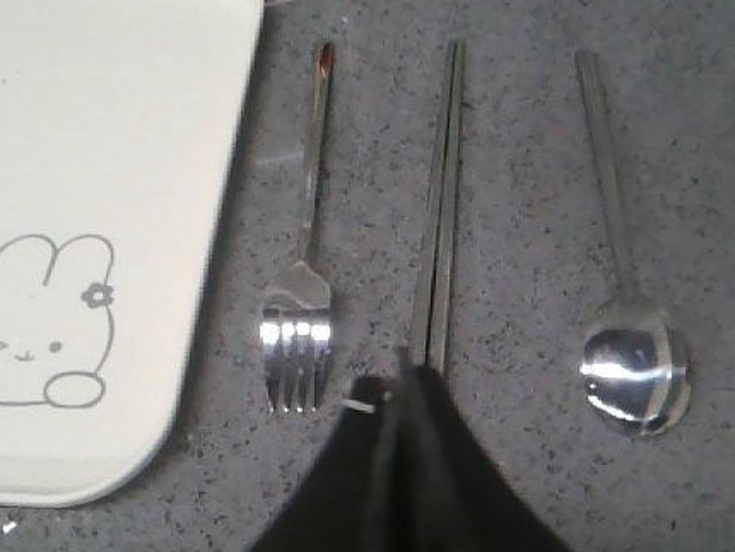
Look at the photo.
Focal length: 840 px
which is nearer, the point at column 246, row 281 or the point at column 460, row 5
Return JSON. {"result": "point at column 246, row 281"}
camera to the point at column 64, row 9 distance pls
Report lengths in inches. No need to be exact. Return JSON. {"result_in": 16}
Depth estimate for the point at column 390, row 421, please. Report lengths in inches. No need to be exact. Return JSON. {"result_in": 4}
